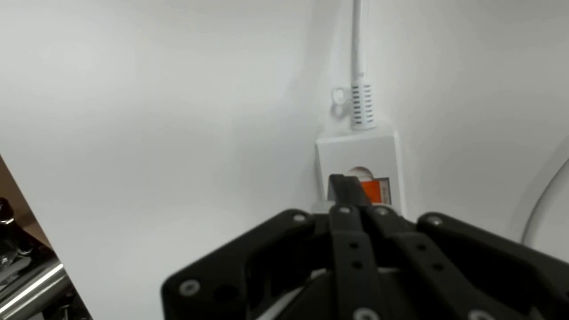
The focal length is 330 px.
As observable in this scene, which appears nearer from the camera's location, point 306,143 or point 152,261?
point 306,143

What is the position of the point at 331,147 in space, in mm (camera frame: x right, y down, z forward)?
(26, -8, 189)

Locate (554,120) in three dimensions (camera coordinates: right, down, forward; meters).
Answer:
(0.158, -0.024, 0.192)

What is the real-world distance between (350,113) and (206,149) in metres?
0.11

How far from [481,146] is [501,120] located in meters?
0.02

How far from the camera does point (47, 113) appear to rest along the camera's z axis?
0.28 meters

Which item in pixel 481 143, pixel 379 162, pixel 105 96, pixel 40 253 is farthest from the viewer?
pixel 40 253

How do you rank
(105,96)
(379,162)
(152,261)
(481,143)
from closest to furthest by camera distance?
(379,162) < (481,143) < (105,96) < (152,261)

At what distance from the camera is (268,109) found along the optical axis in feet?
0.77

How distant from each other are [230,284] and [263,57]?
17.4cm

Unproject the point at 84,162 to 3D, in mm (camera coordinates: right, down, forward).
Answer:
(-176, 0, 286)

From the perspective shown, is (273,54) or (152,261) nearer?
(273,54)

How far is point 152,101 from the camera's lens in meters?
0.26

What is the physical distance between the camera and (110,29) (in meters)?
0.25

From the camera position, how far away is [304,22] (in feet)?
0.70

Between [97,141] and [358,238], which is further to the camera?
[97,141]

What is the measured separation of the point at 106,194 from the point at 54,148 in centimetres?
6.2

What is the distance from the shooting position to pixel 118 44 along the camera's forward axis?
0.25 m

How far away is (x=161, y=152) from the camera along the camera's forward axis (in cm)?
26.4

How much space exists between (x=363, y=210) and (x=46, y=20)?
0.954 ft

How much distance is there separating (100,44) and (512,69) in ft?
0.94

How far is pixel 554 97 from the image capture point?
189 millimetres

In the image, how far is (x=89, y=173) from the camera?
287 millimetres
